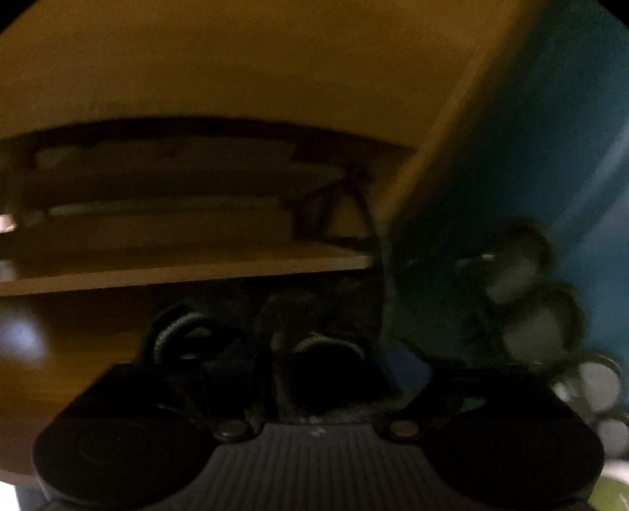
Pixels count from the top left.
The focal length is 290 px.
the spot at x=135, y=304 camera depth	32 centimeters
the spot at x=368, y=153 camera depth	28 centimeters
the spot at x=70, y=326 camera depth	25 centimeters
